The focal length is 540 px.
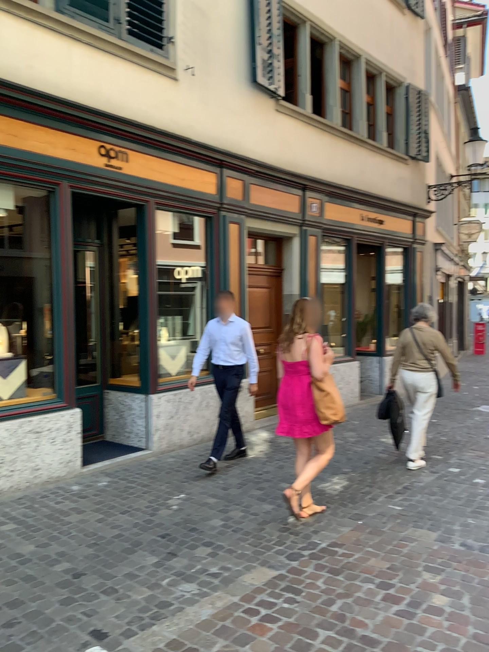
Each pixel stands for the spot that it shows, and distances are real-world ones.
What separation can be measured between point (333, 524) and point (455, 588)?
1.09m

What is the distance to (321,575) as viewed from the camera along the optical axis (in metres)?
3.22

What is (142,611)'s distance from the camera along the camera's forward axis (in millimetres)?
2883

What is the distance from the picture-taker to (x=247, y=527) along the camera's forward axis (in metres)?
3.98

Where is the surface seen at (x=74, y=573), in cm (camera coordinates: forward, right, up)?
(329, -103, -150)

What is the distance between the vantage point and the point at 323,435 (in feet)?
13.6

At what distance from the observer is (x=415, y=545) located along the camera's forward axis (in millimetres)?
3625

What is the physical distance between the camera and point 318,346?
405cm

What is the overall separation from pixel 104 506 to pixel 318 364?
205 cm

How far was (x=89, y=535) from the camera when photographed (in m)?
3.82

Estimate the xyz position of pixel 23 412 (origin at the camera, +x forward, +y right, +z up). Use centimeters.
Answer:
(491, -201, -80)

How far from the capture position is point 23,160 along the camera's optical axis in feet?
15.3

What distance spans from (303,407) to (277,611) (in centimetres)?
149

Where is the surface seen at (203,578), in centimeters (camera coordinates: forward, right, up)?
(323, -25, -151)

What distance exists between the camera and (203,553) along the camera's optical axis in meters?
3.57

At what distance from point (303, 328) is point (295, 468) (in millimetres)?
1117
